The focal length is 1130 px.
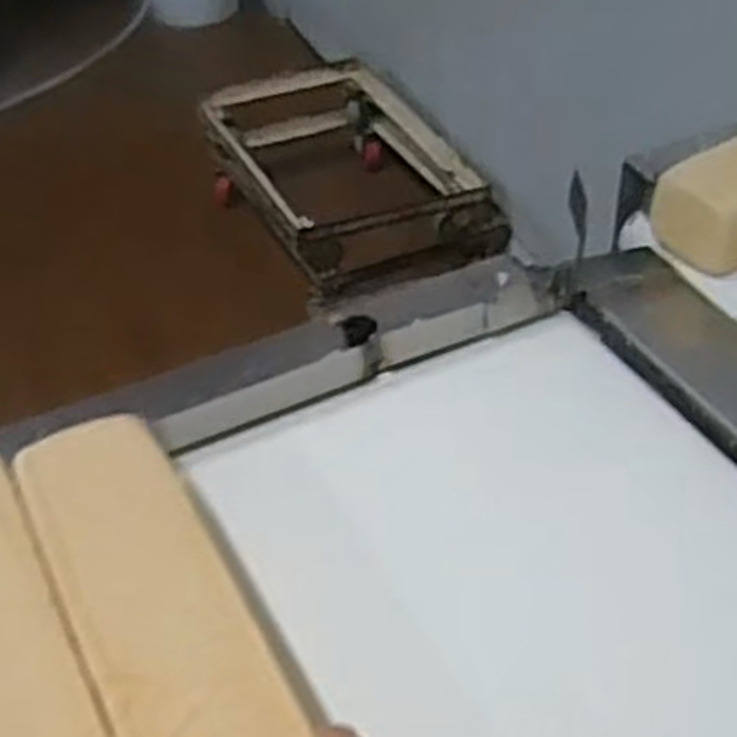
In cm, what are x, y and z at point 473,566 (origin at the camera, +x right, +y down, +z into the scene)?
(6.0, 11.2, 62.8)

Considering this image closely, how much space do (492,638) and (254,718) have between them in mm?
162

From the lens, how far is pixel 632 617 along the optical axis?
593 millimetres

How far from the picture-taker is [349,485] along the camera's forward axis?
0.673 metres

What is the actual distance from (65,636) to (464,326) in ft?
1.098

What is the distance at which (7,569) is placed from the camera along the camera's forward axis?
57.7cm

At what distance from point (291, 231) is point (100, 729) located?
5.887 ft

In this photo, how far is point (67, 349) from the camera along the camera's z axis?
188.7 centimetres

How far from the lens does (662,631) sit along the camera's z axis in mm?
583

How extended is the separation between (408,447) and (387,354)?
8.2cm

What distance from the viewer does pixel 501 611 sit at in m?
0.611

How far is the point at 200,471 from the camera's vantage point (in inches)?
27.41

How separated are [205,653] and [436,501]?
0.606 ft

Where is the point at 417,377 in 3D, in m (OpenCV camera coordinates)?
(0.033, 0.006, 0.732)

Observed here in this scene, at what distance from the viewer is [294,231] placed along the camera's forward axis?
7.336 ft

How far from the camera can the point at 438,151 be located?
241.1 cm

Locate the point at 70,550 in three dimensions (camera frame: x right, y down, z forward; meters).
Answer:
(-0.150, 0.093, 0.581)
